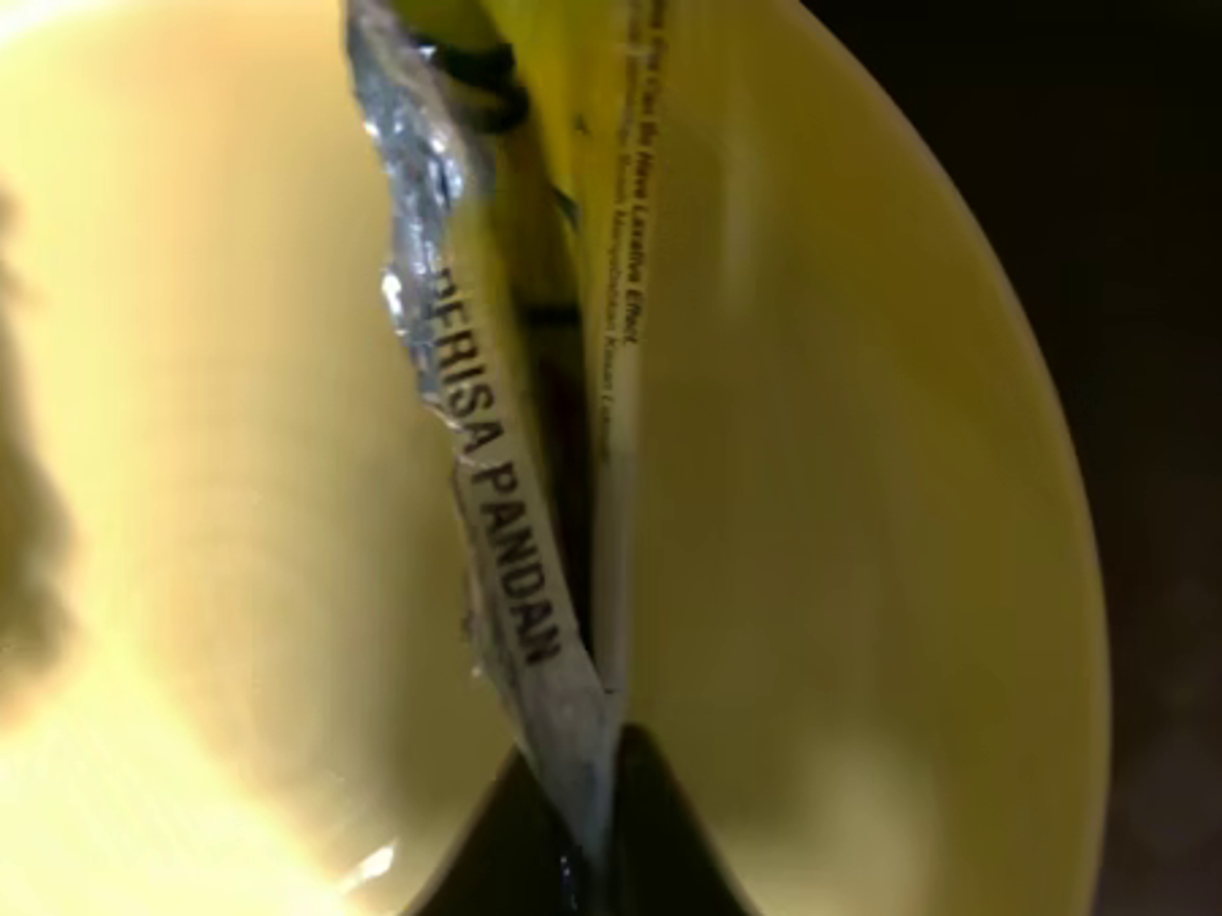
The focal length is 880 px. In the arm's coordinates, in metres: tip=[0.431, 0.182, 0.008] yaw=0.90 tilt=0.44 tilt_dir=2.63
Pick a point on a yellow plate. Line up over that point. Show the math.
Yellow plate: at (199, 817)
Where the gripper would land: (581, 770)
Error right in the picture ≈ -0.048 m
Error up in the picture ≈ -0.007 m
Picture right, in the arm's axes = (cos(yaw), sin(yaw)) = (cos(0.90), sin(0.90)) = (0.622, 0.783)
Picture up, in the arm's axes = (-sin(yaw), cos(yaw)) = (-0.783, 0.622)
Move = error right × picture right + error up × picture up = -0.048 × (0.622, 0.783) + (-0.007) × (-0.783, 0.622) = (-0.024, -0.042) m
Goal = tip + move = (0.431, 0.182) + (-0.024, -0.042) = (0.407, 0.140) m
Length of the move = √((-0.024)² + (-0.042)²) = 0.048 m
Lined up before moving (within 0.02 m)? 0.048 ≥ 0.02, so no
